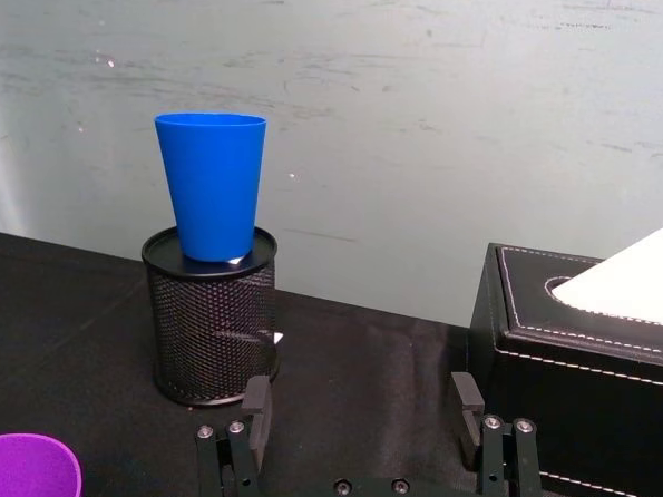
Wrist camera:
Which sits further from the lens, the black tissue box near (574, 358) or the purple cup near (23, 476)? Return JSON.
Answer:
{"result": "black tissue box"}
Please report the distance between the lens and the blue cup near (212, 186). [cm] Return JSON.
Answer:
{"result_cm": 24.2}
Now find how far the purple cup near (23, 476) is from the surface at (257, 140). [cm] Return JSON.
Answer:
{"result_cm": 18.2}
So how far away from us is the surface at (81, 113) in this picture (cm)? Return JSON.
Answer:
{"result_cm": 75.5}
